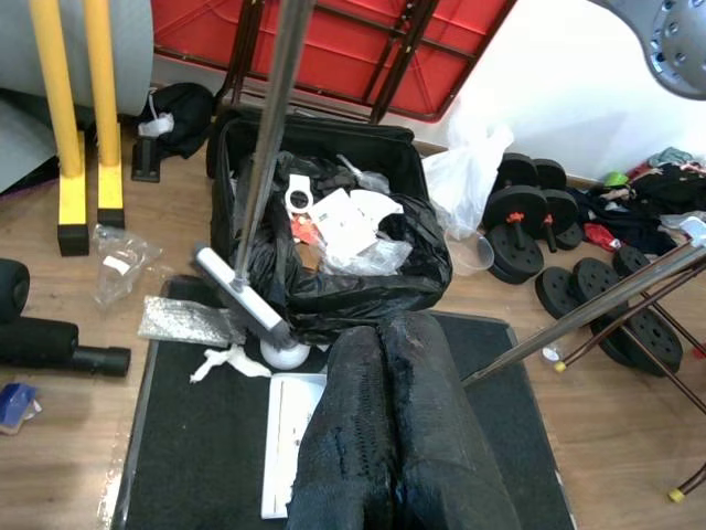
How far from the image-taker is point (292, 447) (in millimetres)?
798

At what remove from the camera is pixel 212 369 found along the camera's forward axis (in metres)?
0.822

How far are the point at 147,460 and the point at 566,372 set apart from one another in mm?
1041

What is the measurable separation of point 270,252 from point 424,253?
357 mm

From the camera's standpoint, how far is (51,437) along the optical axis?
68.2 centimetres

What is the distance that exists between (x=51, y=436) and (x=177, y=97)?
0.738 meters

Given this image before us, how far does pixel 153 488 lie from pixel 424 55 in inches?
42.63

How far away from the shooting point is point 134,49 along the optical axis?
81.6 centimetres

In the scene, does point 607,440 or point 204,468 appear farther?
point 607,440

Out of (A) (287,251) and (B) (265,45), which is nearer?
(A) (287,251)

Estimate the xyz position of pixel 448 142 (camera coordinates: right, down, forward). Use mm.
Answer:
(258, -362, 1327)

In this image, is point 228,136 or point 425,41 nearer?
point 228,136

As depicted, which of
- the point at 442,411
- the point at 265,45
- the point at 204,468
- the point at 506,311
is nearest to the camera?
the point at 442,411

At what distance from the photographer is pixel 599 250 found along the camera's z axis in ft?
5.229

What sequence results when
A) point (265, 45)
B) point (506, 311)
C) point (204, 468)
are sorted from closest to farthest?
point (204, 468) → point (265, 45) → point (506, 311)

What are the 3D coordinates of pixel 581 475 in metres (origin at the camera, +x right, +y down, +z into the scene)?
(0.524, 0.501, 1.061)

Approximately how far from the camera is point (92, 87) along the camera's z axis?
0.805 metres

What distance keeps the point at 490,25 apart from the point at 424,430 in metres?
1.228

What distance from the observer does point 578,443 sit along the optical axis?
43.62 inches

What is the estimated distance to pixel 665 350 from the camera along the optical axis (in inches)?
50.68

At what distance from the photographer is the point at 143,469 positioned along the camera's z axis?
27.71 inches

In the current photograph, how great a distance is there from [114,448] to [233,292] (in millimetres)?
309

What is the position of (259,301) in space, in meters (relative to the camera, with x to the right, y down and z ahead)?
(-0.175, 0.064, 0.768)
